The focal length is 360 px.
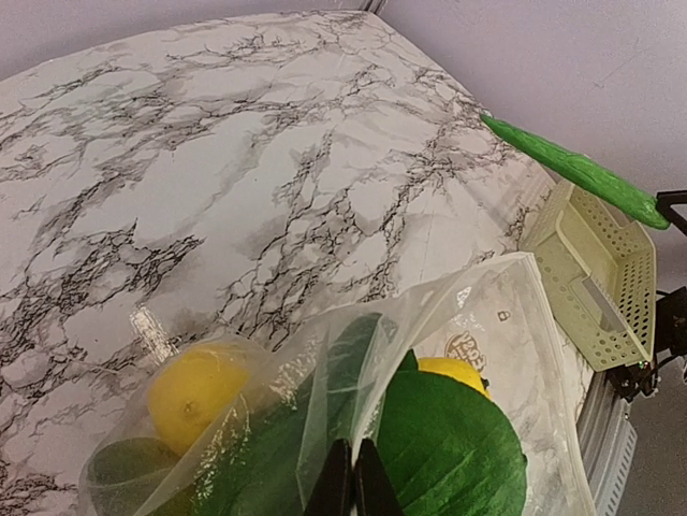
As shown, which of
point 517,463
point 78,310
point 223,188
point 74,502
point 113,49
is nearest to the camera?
point 517,463

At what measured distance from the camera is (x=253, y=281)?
26.5cm

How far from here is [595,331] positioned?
0.346m

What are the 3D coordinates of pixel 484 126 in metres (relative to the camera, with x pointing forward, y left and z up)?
(0.544, -0.223, 0.230)

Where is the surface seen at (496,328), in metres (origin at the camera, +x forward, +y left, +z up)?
(0.331, -0.142, -0.061)

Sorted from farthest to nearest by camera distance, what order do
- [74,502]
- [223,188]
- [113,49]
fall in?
[113,49], [223,188], [74,502]

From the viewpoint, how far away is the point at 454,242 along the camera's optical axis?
373mm

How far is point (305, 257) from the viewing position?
0.961 ft

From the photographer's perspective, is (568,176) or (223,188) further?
(568,176)

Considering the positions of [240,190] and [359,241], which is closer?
[240,190]

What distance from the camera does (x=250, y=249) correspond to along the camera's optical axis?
0.276m

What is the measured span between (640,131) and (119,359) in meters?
0.742

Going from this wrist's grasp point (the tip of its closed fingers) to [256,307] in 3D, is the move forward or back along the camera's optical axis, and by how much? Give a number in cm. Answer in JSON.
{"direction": "forward", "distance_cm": 16.4}

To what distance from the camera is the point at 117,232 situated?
236mm

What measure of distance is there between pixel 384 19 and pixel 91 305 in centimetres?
75.4

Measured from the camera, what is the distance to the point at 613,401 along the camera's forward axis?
36.9 cm

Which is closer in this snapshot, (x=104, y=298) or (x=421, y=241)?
(x=104, y=298)

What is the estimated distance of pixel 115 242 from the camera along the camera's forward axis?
0.233m

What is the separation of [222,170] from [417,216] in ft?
0.645

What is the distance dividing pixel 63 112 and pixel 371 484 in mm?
397

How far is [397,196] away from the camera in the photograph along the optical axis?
371 millimetres

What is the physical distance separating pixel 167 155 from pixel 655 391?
73.7 centimetres

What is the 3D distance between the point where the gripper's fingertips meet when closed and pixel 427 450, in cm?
2.2

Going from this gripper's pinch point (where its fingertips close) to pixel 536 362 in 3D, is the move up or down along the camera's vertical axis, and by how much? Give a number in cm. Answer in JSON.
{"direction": "down", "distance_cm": 4.3}

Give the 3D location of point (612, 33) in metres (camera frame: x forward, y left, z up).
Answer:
(0.397, -0.424, 0.374)

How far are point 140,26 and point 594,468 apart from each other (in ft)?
2.568

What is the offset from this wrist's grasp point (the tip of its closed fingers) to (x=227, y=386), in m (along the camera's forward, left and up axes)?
(0.061, 0.058, -0.002)
